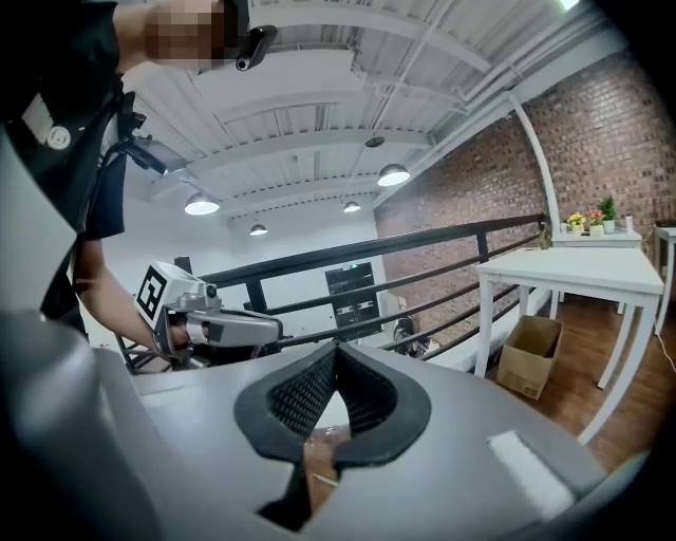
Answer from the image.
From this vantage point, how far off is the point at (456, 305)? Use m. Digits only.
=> 2.86
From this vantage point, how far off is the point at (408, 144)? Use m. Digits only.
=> 2.28
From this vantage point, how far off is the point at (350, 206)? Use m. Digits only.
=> 4.53
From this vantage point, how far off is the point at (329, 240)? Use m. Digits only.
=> 5.81
